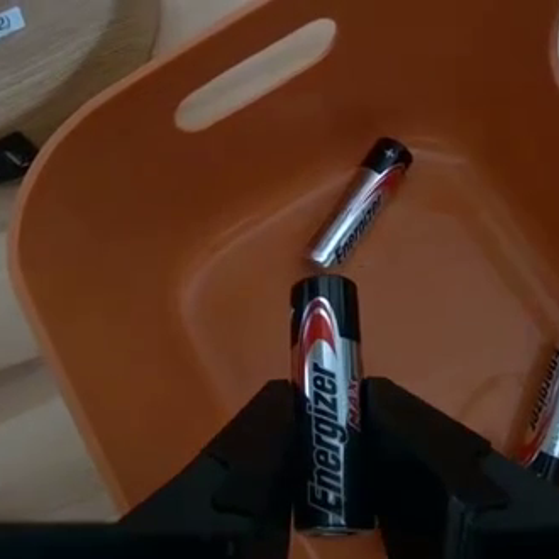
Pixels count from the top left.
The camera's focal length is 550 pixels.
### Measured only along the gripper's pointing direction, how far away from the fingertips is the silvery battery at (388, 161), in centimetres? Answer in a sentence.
Ignoring sideways offset, the silvery battery at (388, 161) is ahead of the fingertips along the gripper's pointing direction by 8.9 cm.

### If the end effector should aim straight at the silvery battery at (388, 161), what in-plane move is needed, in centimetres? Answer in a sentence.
Relative to where the gripper currently aims, the silvery battery at (388, 161) lies 2.9 cm to the right and 4.0 cm up.

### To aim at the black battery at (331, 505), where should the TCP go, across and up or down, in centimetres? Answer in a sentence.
Aiming the tool tip at the black battery at (331, 505) without moving forward requires 0.0 cm to the right and 0.7 cm down.

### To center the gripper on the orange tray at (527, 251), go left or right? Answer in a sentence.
With the gripper as reference, the orange tray at (527, 251) sits to the right.

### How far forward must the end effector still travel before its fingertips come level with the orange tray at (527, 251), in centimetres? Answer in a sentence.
Along the tool axis, the orange tray at (527, 251) sits beyond the tool tip by 7.9 cm.

